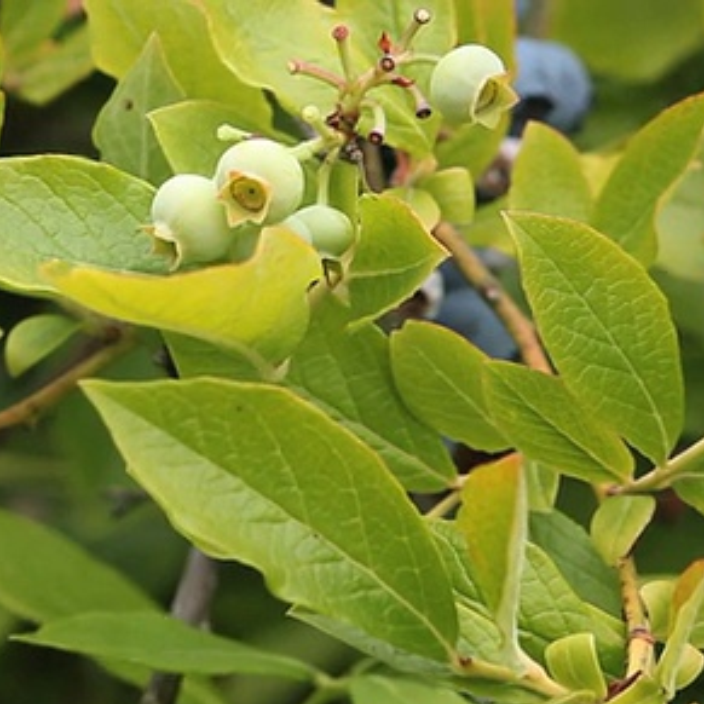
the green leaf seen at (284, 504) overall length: 38 mm
